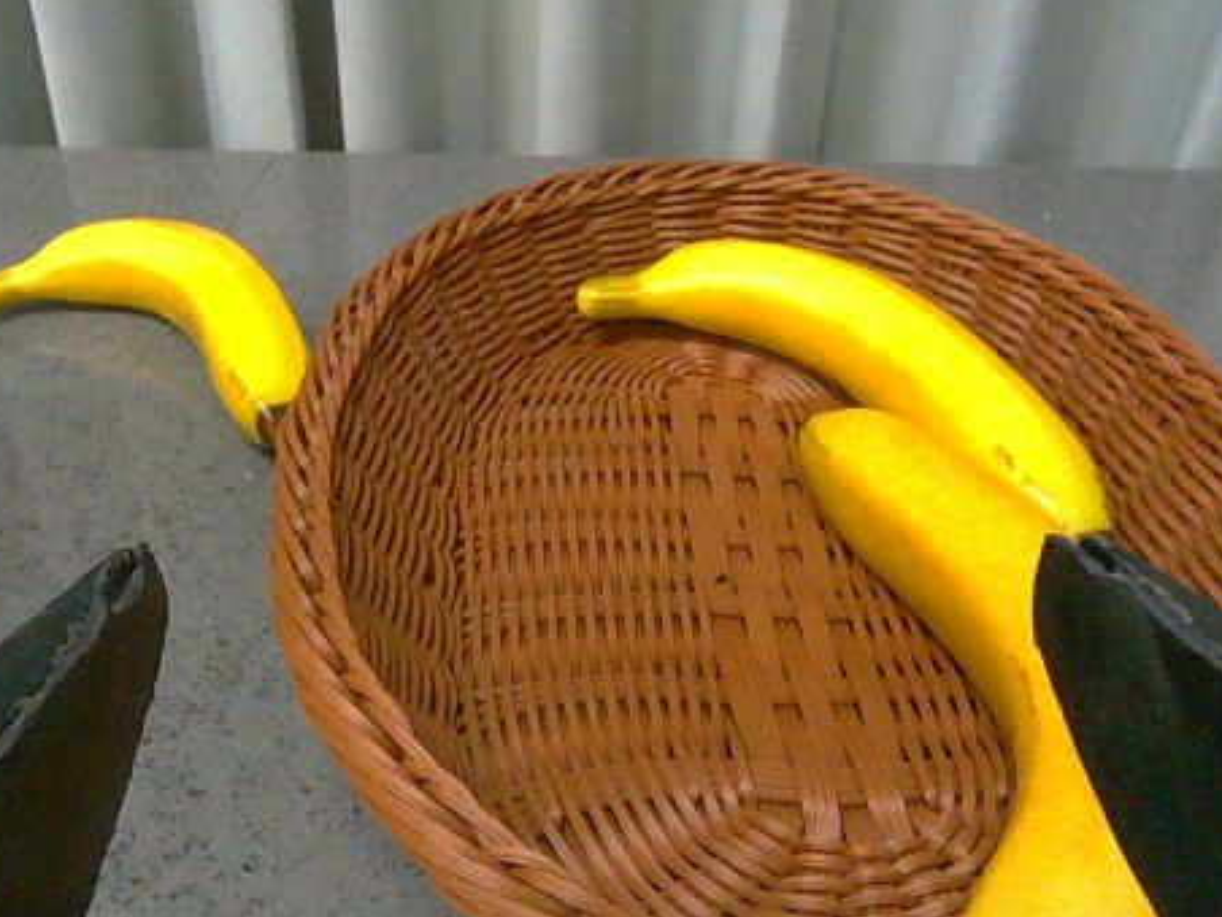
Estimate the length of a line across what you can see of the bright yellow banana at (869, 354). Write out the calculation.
Physical size ≈ 15.7 cm
Opposite edges: (658, 261), (1087, 452)
Apparent size = √((1087 - 658)² + (452 - 261)²) = 470 px
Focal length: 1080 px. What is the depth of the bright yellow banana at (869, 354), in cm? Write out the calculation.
Depth = focal length × physical size / apparent size = 1080 × 15.7 / 470 = 36.1 cm
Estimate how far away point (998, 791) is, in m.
0.248
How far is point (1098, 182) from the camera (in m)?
0.610
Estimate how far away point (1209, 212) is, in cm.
57.1
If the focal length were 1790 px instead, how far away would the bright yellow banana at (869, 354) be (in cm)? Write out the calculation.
Depth = focal length × physical size / apparent size = 1790 × 15.7 / 470 = 59.8 cm
